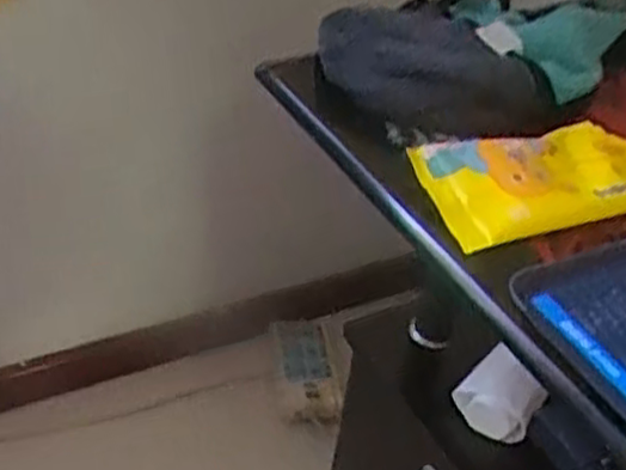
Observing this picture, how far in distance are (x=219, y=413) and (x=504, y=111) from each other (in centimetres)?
80.0

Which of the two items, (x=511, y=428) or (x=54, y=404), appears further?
(x=54, y=404)

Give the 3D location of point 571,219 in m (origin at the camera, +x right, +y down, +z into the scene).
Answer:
(0.130, -0.007, 0.445)

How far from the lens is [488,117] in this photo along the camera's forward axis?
0.516m

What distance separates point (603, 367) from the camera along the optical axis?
0.368m

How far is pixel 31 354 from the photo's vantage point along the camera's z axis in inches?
45.68

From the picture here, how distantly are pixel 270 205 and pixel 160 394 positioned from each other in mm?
324

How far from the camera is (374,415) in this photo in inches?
29.93

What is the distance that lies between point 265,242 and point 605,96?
815mm

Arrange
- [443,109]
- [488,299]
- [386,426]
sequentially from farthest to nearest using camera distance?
[386,426], [443,109], [488,299]

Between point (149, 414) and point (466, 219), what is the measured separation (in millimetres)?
867

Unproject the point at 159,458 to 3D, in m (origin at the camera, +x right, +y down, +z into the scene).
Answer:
(-0.226, 0.330, 1.188)

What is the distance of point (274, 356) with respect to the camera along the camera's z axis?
1211mm

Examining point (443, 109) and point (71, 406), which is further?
point (71, 406)

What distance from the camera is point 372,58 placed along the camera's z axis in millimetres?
518

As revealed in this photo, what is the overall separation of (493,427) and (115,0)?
1.385ft

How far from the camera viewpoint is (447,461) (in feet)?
2.523

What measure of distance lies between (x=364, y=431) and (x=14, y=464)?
0.624 metres

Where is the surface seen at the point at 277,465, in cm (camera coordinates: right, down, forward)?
(-5.1, 33.7, 119.4)

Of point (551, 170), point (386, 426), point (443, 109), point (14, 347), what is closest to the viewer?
point (551, 170)

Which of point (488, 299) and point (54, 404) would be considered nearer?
point (488, 299)

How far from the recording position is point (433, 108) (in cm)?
51.3

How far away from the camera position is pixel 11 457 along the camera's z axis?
3.733 feet
